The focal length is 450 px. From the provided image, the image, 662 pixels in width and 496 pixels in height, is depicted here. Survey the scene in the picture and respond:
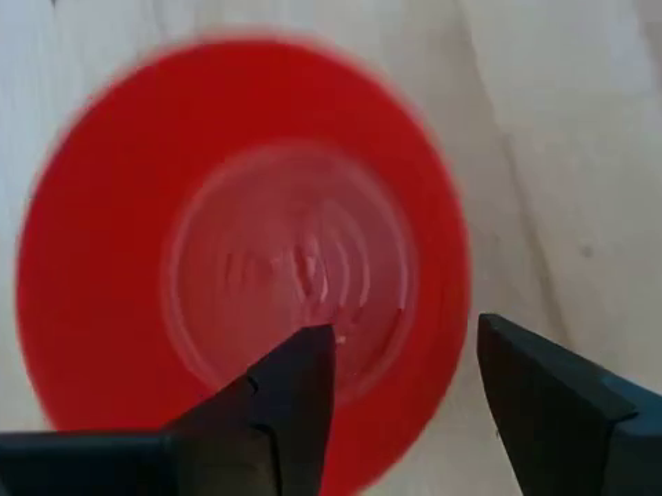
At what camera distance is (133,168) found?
0.14 metres

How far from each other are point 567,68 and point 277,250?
4.29 inches

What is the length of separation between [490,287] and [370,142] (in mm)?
59

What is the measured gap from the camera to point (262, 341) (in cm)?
15.2

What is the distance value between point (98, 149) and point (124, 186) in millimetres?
13

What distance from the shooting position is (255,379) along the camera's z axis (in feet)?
0.24

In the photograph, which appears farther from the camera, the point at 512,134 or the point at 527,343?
the point at 512,134

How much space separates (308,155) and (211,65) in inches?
1.52

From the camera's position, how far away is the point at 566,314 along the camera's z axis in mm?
130

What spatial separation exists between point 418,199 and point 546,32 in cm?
6.7

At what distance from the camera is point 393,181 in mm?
140

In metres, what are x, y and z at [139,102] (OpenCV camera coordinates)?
(-0.057, -0.043, 0.137)

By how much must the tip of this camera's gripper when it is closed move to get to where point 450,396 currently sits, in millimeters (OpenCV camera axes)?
(20, 26, 29)

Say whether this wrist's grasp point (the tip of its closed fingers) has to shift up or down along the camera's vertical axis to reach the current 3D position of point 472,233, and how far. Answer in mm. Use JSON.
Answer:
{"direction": "up", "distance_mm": 25}

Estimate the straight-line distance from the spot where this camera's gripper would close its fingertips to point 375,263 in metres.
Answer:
0.04

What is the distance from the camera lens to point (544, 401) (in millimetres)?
72

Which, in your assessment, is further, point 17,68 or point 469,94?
point 17,68

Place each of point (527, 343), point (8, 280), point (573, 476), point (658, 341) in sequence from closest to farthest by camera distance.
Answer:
point (573, 476) < point (527, 343) < point (658, 341) < point (8, 280)

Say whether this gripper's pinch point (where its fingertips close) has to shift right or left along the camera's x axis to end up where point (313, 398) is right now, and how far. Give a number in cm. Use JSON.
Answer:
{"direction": "left", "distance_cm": 2.1}

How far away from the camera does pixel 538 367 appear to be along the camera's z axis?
0.240ft

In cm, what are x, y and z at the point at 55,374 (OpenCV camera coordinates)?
(-7.5, 3.5, 12.6)

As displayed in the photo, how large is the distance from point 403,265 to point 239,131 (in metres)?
0.07

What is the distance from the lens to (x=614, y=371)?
0.409ft

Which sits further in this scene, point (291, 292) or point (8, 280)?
point (8, 280)

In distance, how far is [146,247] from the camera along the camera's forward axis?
0.15 meters

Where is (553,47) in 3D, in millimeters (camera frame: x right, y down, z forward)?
(70, -63, 135)

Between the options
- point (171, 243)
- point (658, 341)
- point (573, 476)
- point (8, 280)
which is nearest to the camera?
point (573, 476)
